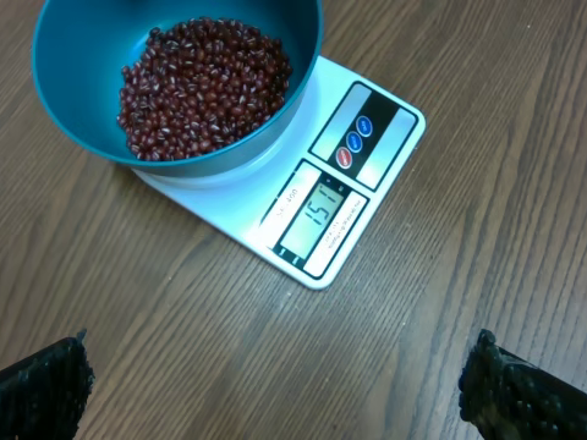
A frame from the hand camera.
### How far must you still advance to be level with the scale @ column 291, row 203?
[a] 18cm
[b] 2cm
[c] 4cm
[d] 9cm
[a] 18cm

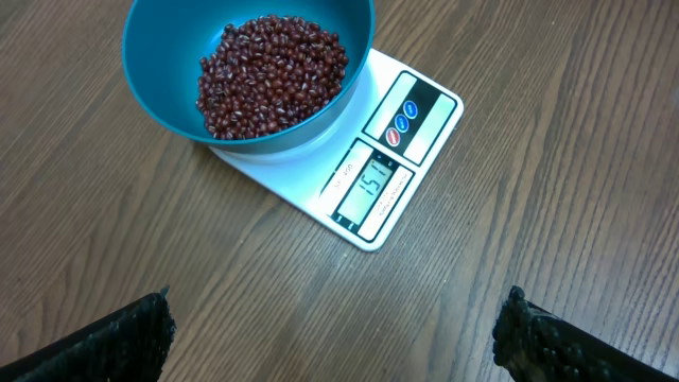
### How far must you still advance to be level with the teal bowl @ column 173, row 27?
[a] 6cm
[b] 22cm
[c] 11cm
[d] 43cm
[b] 22cm

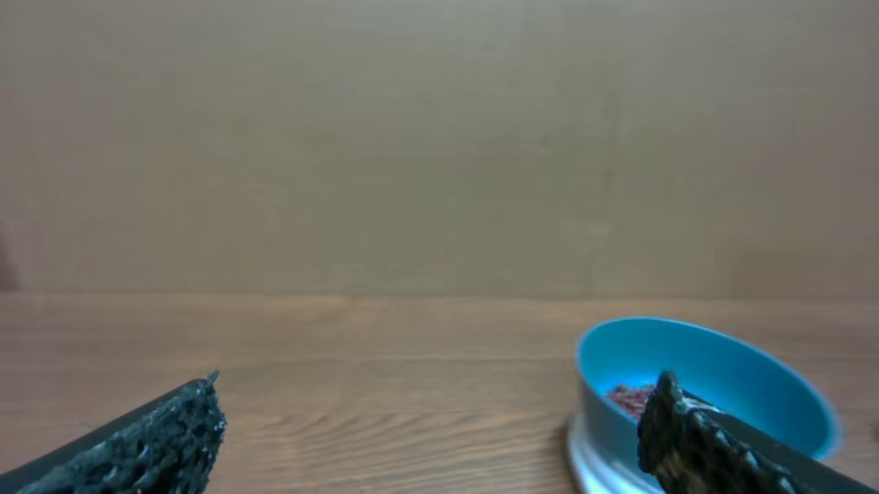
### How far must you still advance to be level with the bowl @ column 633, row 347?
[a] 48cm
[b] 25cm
[b] 25cm

